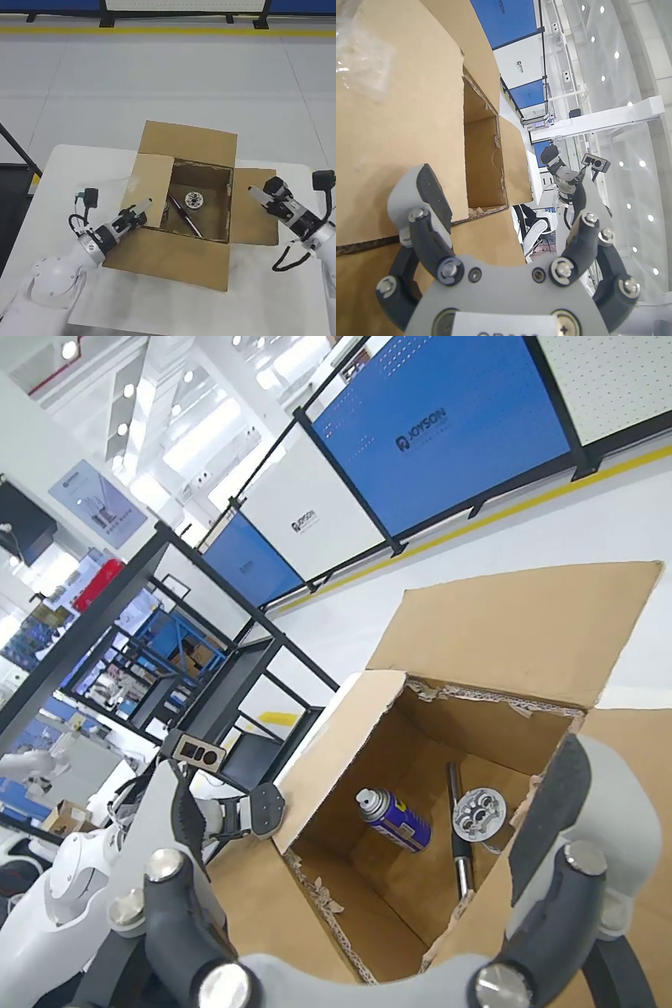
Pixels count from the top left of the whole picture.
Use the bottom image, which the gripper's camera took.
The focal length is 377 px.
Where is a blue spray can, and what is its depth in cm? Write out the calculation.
Position in the image: (396, 819)
Edges: (381, 833), (404, 804)
Size in the image = sqrt((404 - 381)^2 + (833 - 804)^2) = 37 px
True size ≈ 4.2 cm
Distance = focal length * true size / size in the image = 377 * 4.2 / 37 = 42.8 cm
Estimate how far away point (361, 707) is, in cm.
43.4
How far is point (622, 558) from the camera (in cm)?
139.4
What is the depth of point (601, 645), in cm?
25.8
